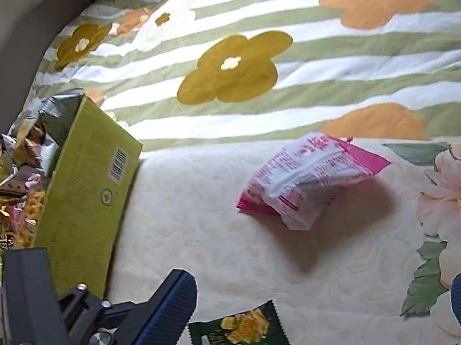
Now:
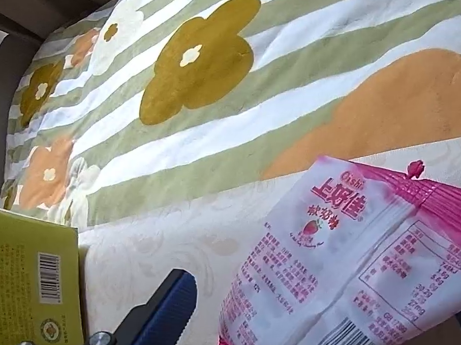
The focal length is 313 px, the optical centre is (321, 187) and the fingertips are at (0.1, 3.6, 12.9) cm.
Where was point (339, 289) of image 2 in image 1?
[309, 166]
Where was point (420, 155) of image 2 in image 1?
[355, 142]
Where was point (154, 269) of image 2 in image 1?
[205, 171]
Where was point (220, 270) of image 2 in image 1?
[250, 169]
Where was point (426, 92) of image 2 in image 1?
[380, 127]
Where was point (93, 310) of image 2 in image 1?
[139, 195]
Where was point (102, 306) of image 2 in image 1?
[150, 193]
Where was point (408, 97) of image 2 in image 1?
[369, 128]
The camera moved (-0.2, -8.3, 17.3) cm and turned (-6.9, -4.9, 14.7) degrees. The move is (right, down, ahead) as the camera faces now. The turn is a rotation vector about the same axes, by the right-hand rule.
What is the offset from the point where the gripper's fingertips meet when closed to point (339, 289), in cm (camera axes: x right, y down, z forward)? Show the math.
Match in image 1: (309, 166)
Lens distortion: small
Without the rotation = (309, 166) rotated by (6.9, 4.9, -14.7) degrees = (326, 128)
Parallax in y = 128 - 289 = -161 px
Pixels from centre = 128 - 187 = -59 px
Depth = (focal length × move down - pixels from centre × move ahead) / parallax = (313 × (-8.3) - (-59) × 17.3) / (-161) = (-2597.9 - (-1020.7)) / (-161) = -1577.2 / (-161) = 9.8 cm
Right of the camera = (x - centre x) × depth / focal length = (339 - 321) × 9.8 / 313 = 0.6 cm
Down from the camera = (y - centre y) × depth / focal length = (289 - 187) × 9.8 / 313 = 3.2 cm
Offset = (right, down, depth) - fingertips = (0.6, 3.2, 9.8) - (0.1, 3.6, 12.9) = (0.5, -0.4, -3.1) cm
Would the fingertips close on that exact spot? maybe
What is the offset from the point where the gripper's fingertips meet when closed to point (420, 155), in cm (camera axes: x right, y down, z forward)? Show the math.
Match in image 1: (355, 142)
Lens distortion: small
Without the rotation = (355, 142) rotated by (6.9, 4.9, -14.7) degrees = (365, 91)
Parallax in y = 91 - 155 = -64 px
Pixels from centre = 91 - 187 = -96 px
Depth = (focal length × move down - pixels from centre × move ahead) / parallax = (313 × (-8.3) - (-96) × 17.3) / (-64) = (-2597.9 - (-1660.8)) / (-64) = -937.1 / (-64) = 14.6 cm
Right of the camera ≈ 4.8 cm
Down from the camera ≈ -1.6 cm
Offset = (right, down, depth) - fingertips = (4.8, -1.6, 14.6) - (0.1, 3.6, 12.9) = (4.7, -5.2, 1.7) cm
Would the fingertips close on that exact spot? no
